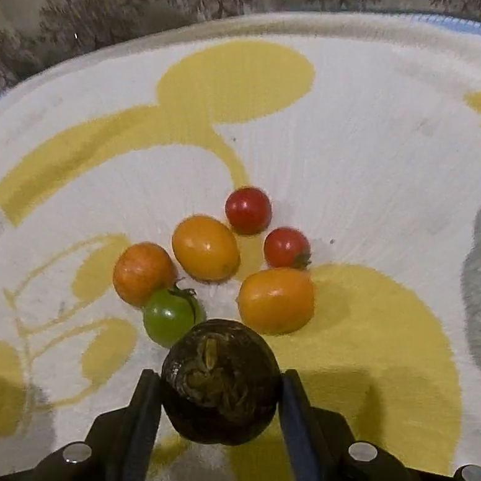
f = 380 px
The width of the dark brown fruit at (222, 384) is 3.6 centimetres.
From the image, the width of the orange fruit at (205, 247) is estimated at 4.4 centimetres.
